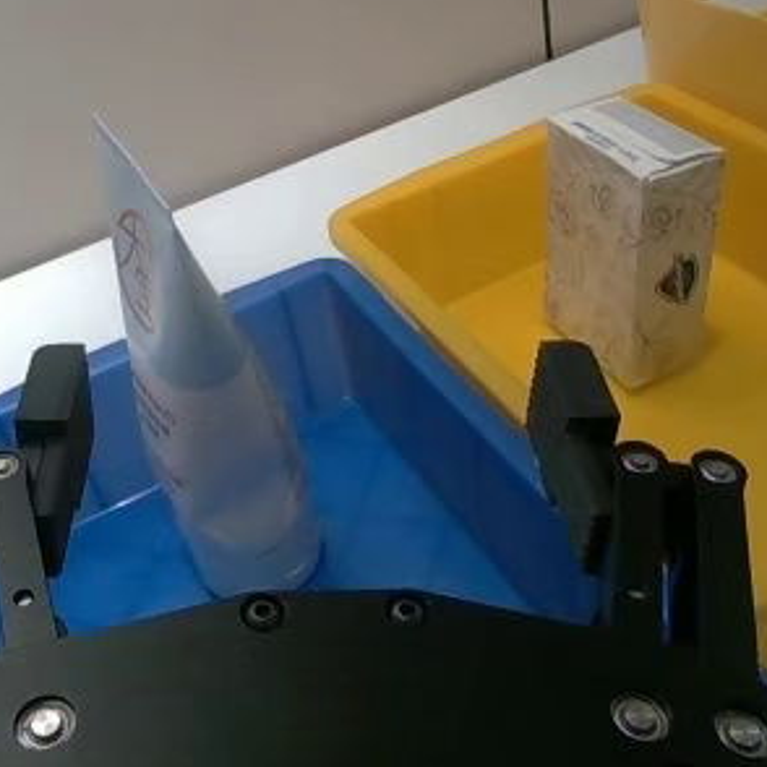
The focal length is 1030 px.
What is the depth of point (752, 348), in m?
0.391
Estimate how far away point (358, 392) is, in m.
0.393
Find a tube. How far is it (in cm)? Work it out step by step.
Position in the image: (204, 395)
Opposite edges: (133, 381), (240, 333)
Size in pixels = √((240 − 133)² + (381 − 333)²) = 117 px
Physical size ≈ 3.2 cm
Distance from the camera = focal length × physical size / size in pixels = 1030 × 3.2 / 117 = 28.2 cm
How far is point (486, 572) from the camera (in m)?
0.324
